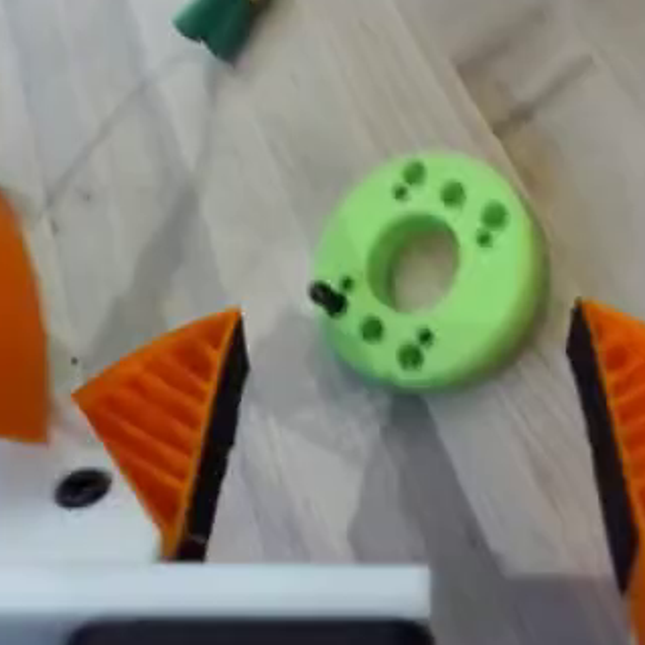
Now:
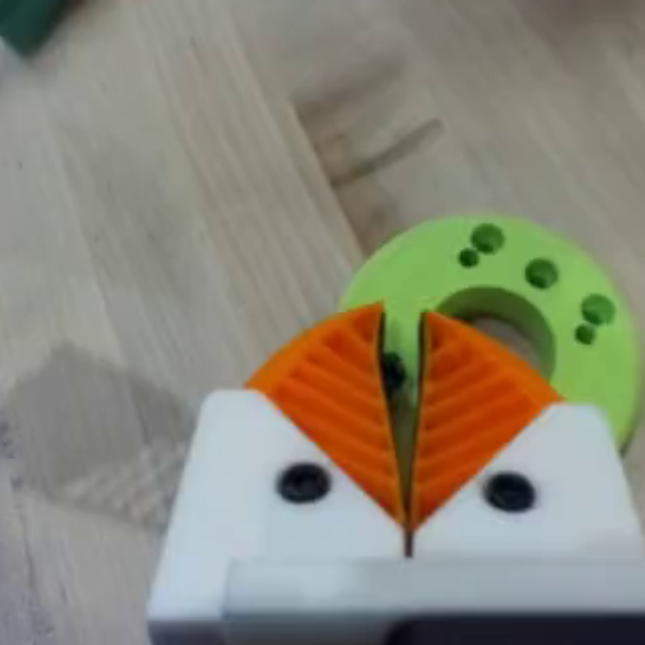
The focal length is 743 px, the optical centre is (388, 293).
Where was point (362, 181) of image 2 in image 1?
[522, 124]
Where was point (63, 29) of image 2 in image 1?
[256, 34]
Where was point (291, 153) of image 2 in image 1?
[455, 109]
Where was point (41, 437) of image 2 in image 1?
[276, 375]
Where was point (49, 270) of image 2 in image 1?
[267, 240]
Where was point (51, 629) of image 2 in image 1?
[300, 526]
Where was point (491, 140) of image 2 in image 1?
[643, 66]
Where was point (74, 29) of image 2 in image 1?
[264, 32]
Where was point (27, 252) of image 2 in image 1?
[249, 227]
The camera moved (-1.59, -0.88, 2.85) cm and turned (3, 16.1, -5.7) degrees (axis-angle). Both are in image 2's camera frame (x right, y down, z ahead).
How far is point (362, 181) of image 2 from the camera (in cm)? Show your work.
Match in image 1: (522, 124)
Lens distortion: small
Without the rotation = (522, 124) rotated by (-3, -16.1, 5.7) degrees = (325, 170)
Shift in x = 325 - 362 = -37 px
Pixels from centre = 325 - 388 = -63 px
Depth = (focal length * move right - pixels from centre * move ahead) / shift = (743 * (-1.59) - (-63) * 2.85) / (-37) = (-1181.37 - (-179.55)) / (-37) = -1001.82 / (-37) = 27.1 cm
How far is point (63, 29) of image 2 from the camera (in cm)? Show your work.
Match in image 1: (256, 34)
Lens distortion: small
Without the rotation = (256, 34) rotated by (-3, -16.1, 5.7) degrees = (56, 32)
Shift in x = 56 - 63 = -7 px, too small to triangulate
Estimated depth ≈ 31.6 cm
